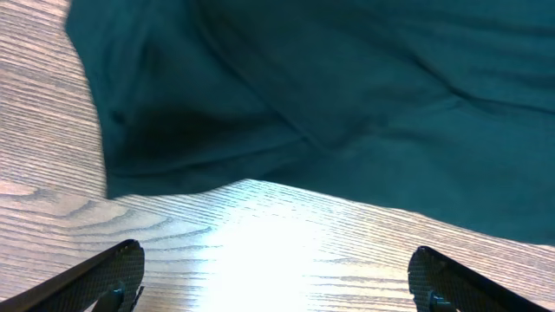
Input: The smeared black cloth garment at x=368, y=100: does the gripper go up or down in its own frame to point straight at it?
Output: To aim directly at the smeared black cloth garment at x=368, y=100, the end effector must shift, in its own frame, up.
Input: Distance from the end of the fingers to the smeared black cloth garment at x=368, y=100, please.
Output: About 140 millimeters from the smeared black cloth garment at x=368, y=100.
